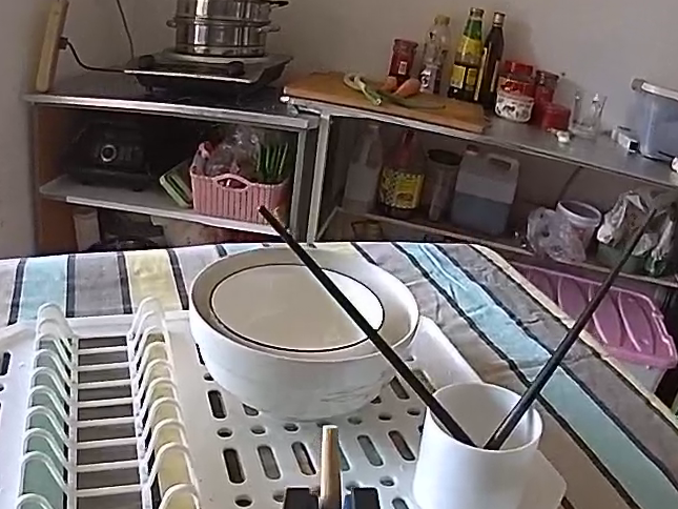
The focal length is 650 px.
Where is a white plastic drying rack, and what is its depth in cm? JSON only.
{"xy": [94, 484], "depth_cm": 36.4}
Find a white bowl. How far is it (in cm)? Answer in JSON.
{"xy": [310, 355], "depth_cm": 38.8}
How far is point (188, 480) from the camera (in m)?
0.359
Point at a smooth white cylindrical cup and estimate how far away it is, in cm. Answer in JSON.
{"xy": [468, 488], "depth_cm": 35.1}
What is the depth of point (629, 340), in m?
1.444
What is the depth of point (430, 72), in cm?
163.4
